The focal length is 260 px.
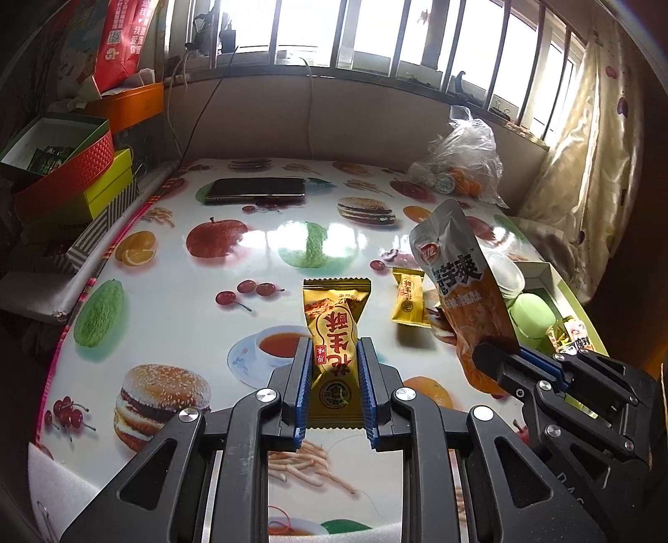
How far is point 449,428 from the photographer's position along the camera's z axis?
0.065 metres

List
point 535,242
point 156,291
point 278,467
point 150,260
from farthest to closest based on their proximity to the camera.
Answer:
point 535,242, point 150,260, point 156,291, point 278,467

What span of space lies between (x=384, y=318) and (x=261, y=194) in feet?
0.875

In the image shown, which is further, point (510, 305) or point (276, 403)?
point (510, 305)

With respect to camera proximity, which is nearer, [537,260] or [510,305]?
[510,305]

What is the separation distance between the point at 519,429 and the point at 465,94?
0.752 meters

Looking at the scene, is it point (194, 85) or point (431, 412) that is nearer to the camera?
point (431, 412)

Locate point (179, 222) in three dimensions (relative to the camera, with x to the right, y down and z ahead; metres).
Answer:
(-0.218, -0.083, 0.314)

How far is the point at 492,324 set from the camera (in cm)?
11.6

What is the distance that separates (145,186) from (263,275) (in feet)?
1.239

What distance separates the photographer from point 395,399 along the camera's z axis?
7.7cm

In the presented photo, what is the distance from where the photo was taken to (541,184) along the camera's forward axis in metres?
0.570

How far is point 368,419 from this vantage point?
7.9 centimetres

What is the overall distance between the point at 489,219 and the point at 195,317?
0.541 m

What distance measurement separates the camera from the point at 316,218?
35.8 cm

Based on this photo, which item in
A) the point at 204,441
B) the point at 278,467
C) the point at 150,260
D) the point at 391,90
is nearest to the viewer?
the point at 204,441

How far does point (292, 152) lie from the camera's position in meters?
0.545

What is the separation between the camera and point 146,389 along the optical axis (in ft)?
0.518

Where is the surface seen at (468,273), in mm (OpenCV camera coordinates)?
(72, -4, 122)

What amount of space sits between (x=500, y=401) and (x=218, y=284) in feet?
1.017

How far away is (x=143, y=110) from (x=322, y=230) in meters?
0.448

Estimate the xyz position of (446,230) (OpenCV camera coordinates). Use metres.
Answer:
(0.062, -0.027, 0.127)

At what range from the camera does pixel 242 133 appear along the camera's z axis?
1.607ft
